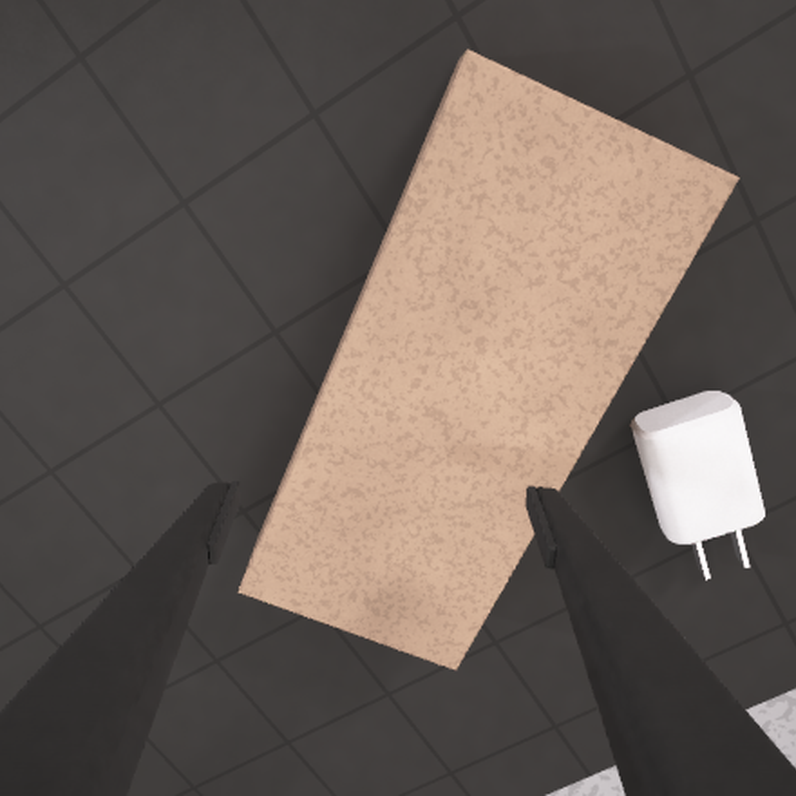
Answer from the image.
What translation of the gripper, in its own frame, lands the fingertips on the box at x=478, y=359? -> Right: 2.5 centimetres, then up: 1.9 centimetres, then forward: 3.3 centimetres.
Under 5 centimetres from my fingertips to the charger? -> Nope.
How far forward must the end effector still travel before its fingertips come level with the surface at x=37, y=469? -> 6.6 centimetres.
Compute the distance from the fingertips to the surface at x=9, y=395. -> 13.8 centimetres.
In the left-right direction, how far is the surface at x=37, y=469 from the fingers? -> Left: 11.6 centimetres.
